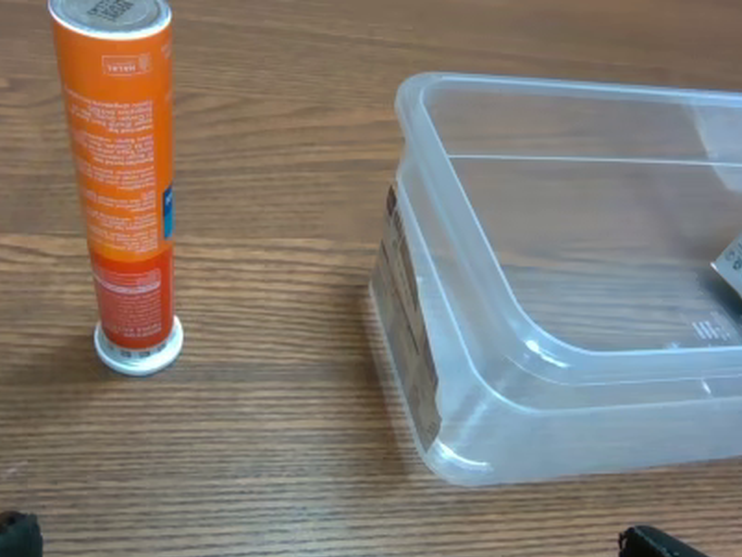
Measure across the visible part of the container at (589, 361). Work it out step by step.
Physical span: about 15.3 cm
Opposite edges: (643, 87), (643, 467)
Apparent span = 467 - 87 = 380 px
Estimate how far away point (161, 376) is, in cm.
23.7
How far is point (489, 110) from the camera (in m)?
0.23
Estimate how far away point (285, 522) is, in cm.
21.1
